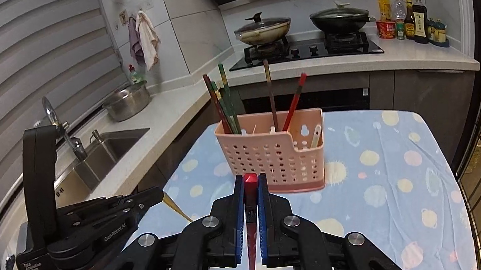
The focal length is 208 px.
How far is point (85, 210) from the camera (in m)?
0.140
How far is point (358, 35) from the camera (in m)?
0.898
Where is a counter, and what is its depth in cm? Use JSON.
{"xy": [417, 62], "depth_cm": 60.9}
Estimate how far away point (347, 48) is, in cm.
87.3
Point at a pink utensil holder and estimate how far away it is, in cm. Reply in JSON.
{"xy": [271, 160], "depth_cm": 35.4}
